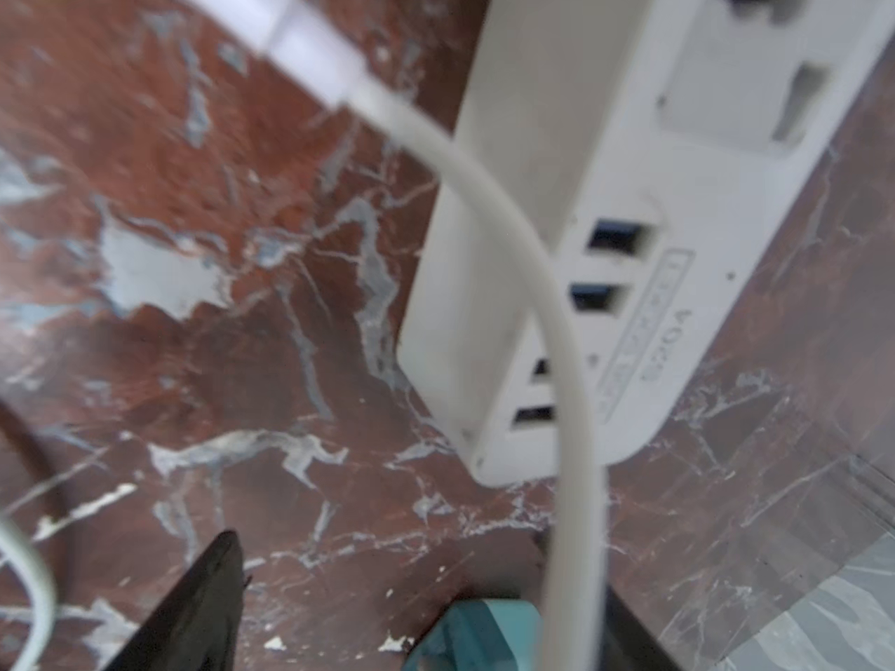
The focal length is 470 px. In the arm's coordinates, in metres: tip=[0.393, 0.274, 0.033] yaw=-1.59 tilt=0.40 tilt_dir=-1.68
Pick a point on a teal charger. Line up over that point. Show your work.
Teal charger: at (474, 656)
Where the gripper would land: (352, 457)
Offset right in the picture ≈ 0.035 m
Offset up in the picture ≈ -0.087 m
Picture right, in the arm's axes = (cos(yaw), sin(yaw)) = (cos(-1.59), sin(-1.59)) = (-0.019, -1.000)
Picture up, in the arm's axes = (-sin(yaw), cos(yaw)) = (1.000, -0.019)
Move = offset right × picture right + offset up × picture up = 0.035 × (-0.019, -1.000) + (-0.087) × (1.000, -0.019) = (-0.088, -0.033) m
New position = tip + move = (0.393, 0.274) + (-0.088, -0.033) = (0.305, 0.241) m
Distance to move = √((-0.088)² + (-0.033)²) = 0.094 m
Lined up before the move (within 0.02 m)? 0.094 ≥ 0.02, so no
